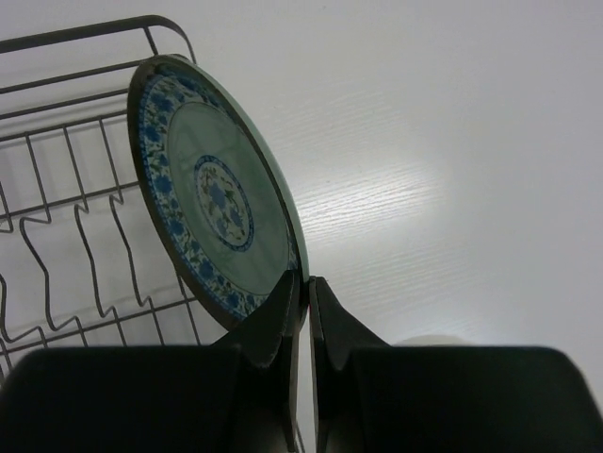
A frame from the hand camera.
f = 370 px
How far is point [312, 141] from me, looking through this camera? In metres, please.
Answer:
0.36 metres
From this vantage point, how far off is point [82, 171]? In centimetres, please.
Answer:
33 centimetres
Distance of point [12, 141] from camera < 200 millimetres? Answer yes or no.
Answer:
No
